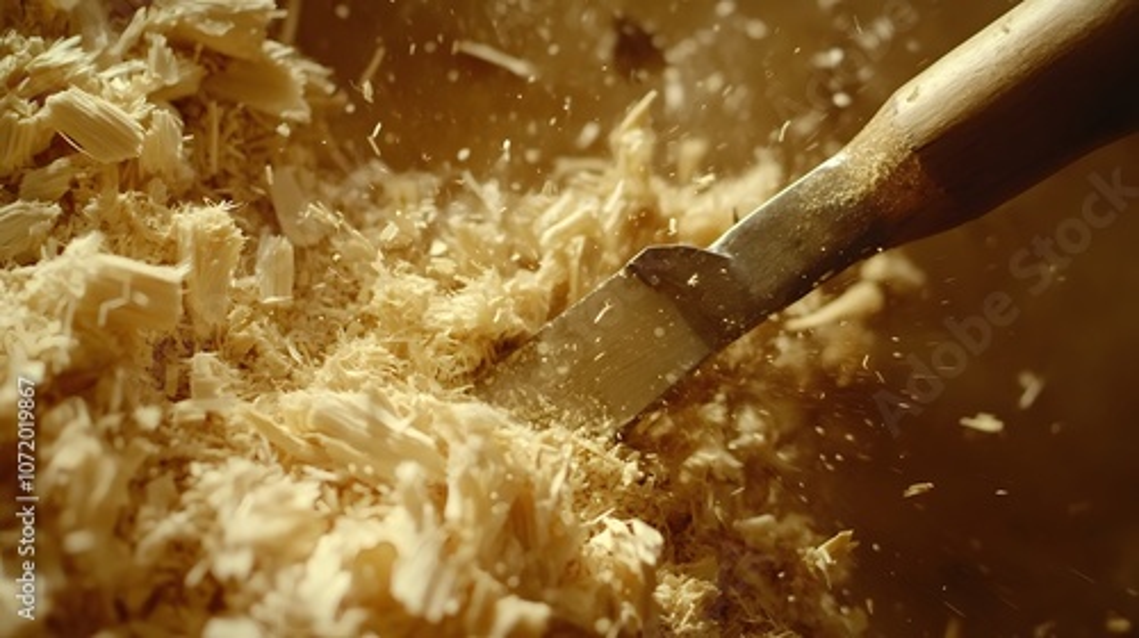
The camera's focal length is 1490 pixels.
The wood shaving at (x=497, y=58) lies at roughly 285 mm from the camera.
As the crow flies, the wood shaving at (x=497, y=58) to the pale yellow wood chip at (x=208, y=263) is 78 mm.
In reality, the pale yellow wood chip at (x=208, y=263) is 9 mm wide.
From the lens, the pale yellow wood chip at (x=208, y=263) is about 235 mm away.
The object referred to as the wood shaving at (x=497, y=58) is roughly 16 mm long.
